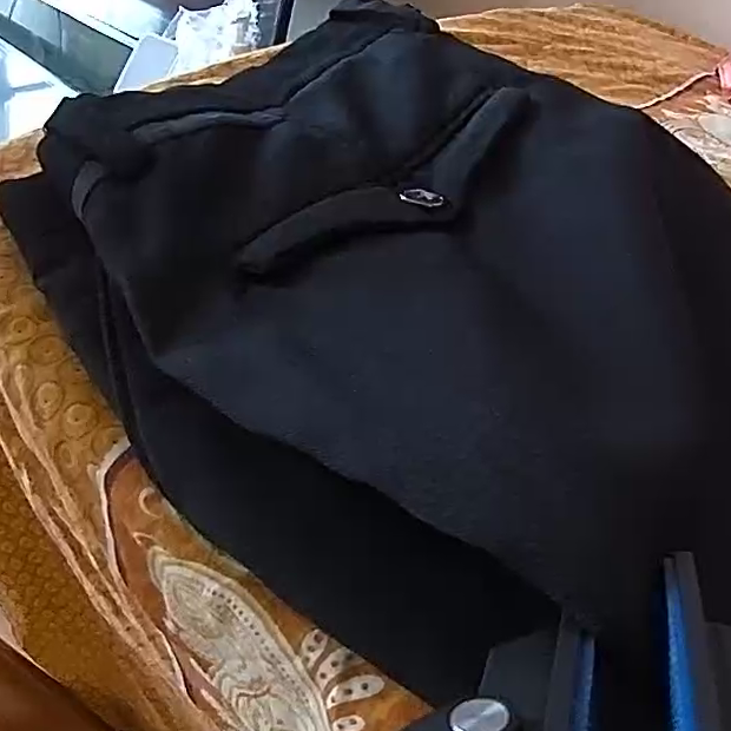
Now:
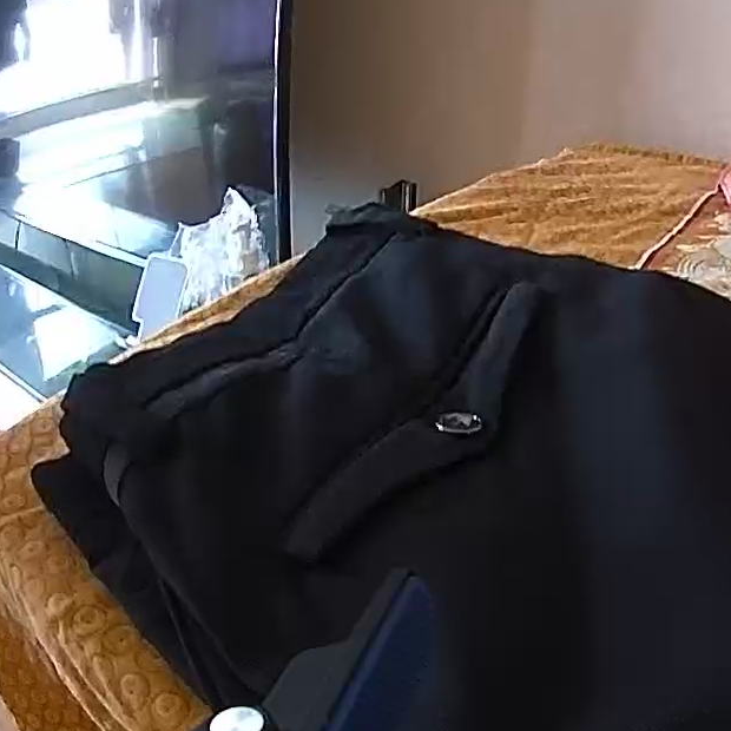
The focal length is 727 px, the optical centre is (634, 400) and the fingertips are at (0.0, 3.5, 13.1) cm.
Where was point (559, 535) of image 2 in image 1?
[497, 311]
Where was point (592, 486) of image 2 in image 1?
[538, 277]
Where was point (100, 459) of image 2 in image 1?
[72, 175]
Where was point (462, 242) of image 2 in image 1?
[459, 46]
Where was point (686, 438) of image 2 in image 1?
[639, 258]
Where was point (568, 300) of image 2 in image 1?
[549, 111]
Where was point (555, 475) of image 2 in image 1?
[505, 261]
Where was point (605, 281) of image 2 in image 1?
[587, 105]
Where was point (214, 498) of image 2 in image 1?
[178, 219]
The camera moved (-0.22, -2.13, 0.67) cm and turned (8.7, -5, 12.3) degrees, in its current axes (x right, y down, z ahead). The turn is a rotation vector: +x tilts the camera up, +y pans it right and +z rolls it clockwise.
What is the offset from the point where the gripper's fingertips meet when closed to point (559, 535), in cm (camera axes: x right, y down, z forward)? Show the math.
Same point in image 1: (497, 311)
Lens distortion: small
Without the rotation = (497, 311) rotated by (-8.7, 5, -12.3) degrees = (558, 445)
Shift in y = 445 - 535 = -90 px
Pixels from centre = 445 - 400 = 45 px
Depth = (focal length * move down - pixels from centre * move ahead) / shift = (727 * (-2.13) - 45 * 0.67) / (-90) = (-1548.51 - 30.15) / (-90) = -1578.66 / (-90) = 17.5 cm
Right of the camera = (x - centre x) * depth / focal length = (559 - 634) * 17.5 / 727 = -1.8 cm
Down from the camera = (y - centre y) * depth / focal length = (535 - 400) * 17.5 / 727 = 3.2 cm
From the fingertips = (right, down, depth) - fingertips = (-1.8, 3.2, 17.5) - (0.0, 3.5, 13.1) = (-1.8, -0.3, 4.4) cm
Between the fingers? no
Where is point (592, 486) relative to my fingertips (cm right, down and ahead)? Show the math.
Same point in image 1: (538, 277)
Lens distortion: small
Without the rotation = (538, 277) rotated by (-8.7, 5, -12.3) degrees = (591, 404)
Shift in y = 404 - 486 = -82 px
Pixels from centre = 404 - 400 = 4 px
Depth = (focal length * move down - pixels from centre * move ahead) / shift = (727 * (-2.13) - 4 * 0.67) / (-82) = (-1548.51 - 2.68) / (-82) = -1551.19 / (-82) = 18.9 cm
Right of the camera = (x - centre x) * depth / focal length = (592 - 634) * 18.9 / 727 = -1.1 cm
Down from the camera = (y - centre y) * depth / focal length = (486 - 400) * 18.9 / 727 = 2.2 cm
From the fingertips = (right, down, depth) - fingertips = (-1.1, 2.2, 18.9) - (0.0, 3.5, 13.1) = (-1.1, -1.3, 5.8) cm
Between the fingers? no
